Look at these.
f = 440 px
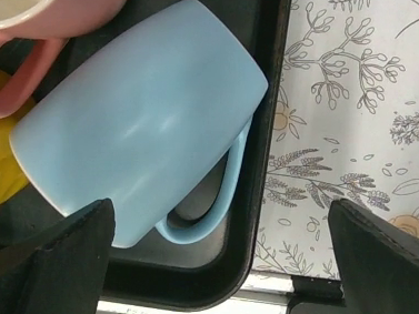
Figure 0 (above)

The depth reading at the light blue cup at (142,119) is 18.2 centimetres.
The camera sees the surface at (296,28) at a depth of 24.4 centimetres.
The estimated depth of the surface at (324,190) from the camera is 25.8 centimetres.
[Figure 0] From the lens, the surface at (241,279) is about 24.3 centimetres away.
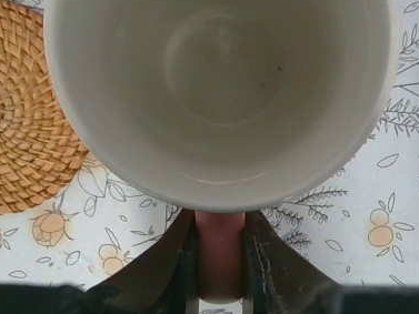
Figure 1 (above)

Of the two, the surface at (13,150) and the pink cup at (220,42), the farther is the surface at (13,150).
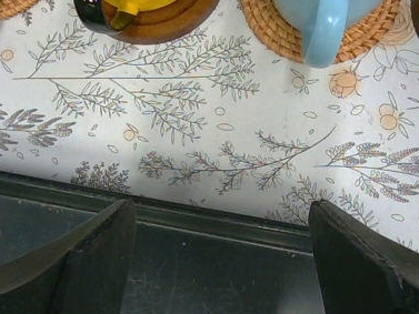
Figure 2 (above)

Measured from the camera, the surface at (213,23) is 29.8 centimetres away.
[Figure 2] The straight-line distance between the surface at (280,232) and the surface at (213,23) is 14.8 centimetres.
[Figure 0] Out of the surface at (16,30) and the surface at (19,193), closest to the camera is the surface at (16,30).
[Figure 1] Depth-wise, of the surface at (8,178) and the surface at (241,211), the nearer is the surface at (241,211).
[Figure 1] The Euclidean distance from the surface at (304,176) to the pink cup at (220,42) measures 6.0 centimetres.
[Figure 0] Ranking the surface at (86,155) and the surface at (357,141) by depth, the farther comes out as the surface at (357,141).
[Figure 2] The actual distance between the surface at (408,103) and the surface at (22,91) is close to 25.9 centimetres.
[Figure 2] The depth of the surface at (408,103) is 27.7 centimetres.
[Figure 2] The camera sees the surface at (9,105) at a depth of 30.2 centimetres.
